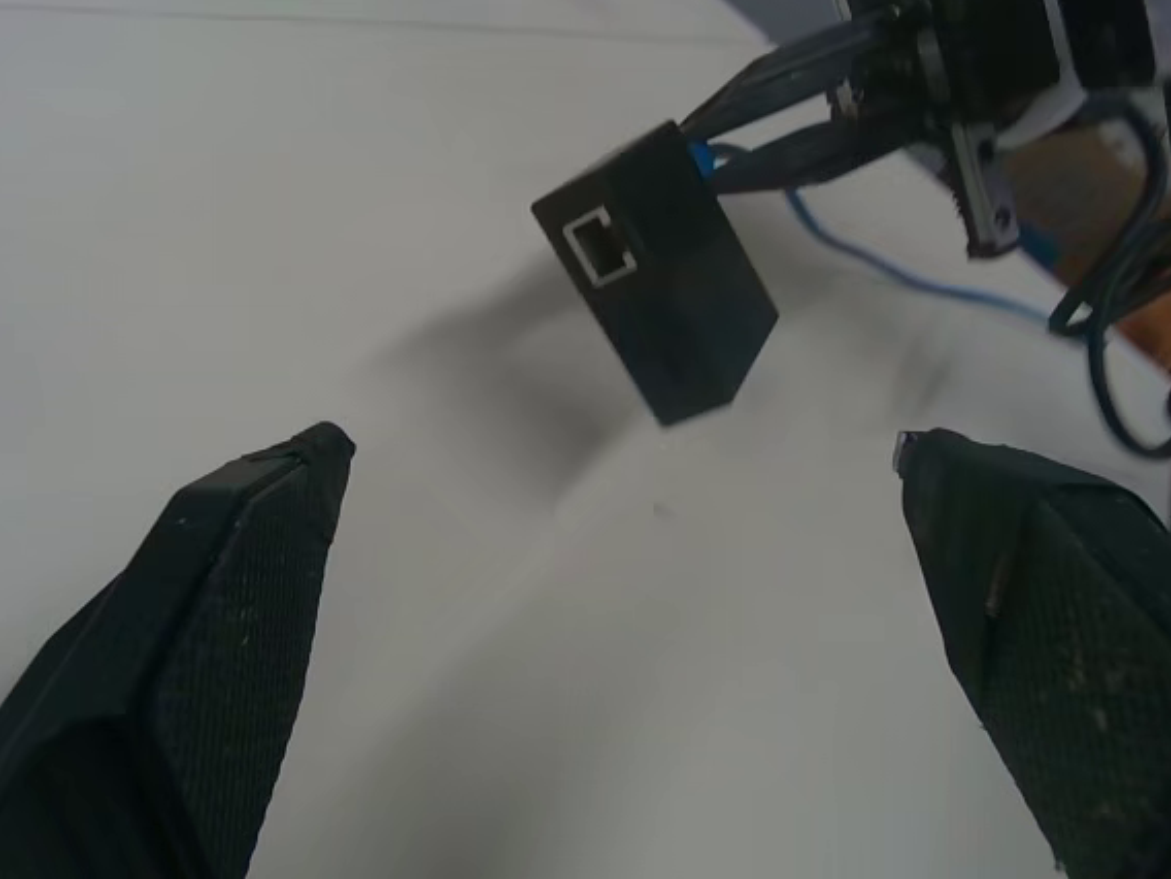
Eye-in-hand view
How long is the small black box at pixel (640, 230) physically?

approx. 5.8 centimetres

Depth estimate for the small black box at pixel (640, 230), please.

approx. 17.2 centimetres

